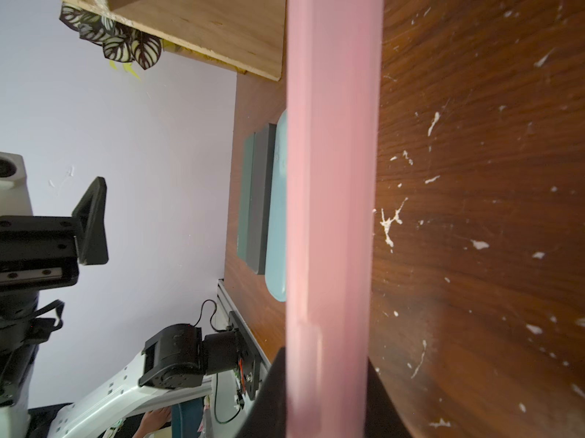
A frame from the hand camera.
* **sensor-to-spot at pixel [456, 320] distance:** 122 mm
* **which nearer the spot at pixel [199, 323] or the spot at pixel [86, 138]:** the spot at pixel [86, 138]
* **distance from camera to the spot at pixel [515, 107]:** 103 mm
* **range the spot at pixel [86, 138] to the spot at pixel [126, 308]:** 407 mm
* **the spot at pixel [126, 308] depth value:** 688 mm
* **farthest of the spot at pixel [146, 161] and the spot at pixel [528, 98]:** the spot at pixel [146, 161]
